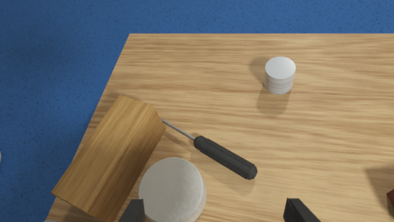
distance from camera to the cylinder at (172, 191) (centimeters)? Approx. 22.5 cm
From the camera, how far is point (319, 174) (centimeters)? Approx. 23.3 cm
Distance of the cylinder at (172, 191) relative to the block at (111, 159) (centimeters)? Approx. 5.8 cm
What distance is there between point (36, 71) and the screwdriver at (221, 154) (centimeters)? Approx. 29.6 cm
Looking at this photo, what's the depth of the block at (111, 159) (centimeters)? Approx. 22.3 cm
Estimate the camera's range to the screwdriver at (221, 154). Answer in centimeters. Approx. 24.4 cm
